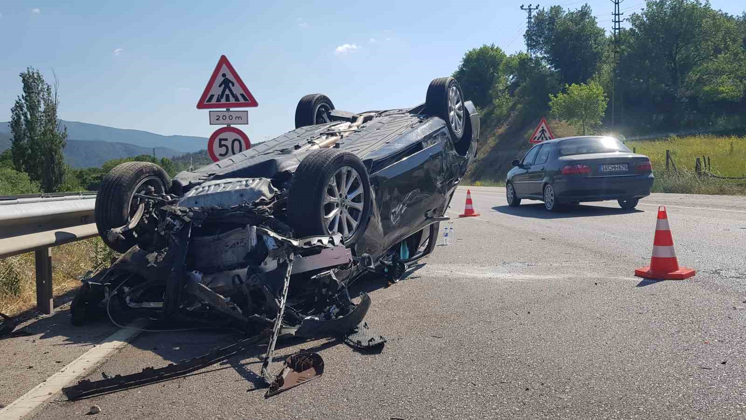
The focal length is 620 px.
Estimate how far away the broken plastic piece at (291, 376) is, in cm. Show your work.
Opposite edges: (266, 392), (324, 367)
True span ≈ 33.8 cm
Span in the image = sqrt((324 - 266)^2 + (392 - 367)^2) = 63 px
Distance from the camera = focal length * true span / span in the image = 620 * 33.8 / 63 = 332.6 cm
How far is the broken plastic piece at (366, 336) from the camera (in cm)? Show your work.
Opposite edges: (355, 327), (380, 349)
True span ≈ 21.0 cm
Span in the image = sqrt((380 - 355)^2 + (349 - 327)^2) = 33 px
Distance from the camera = focal length * true span / span in the image = 620 * 21.0 / 33 = 394.5 cm
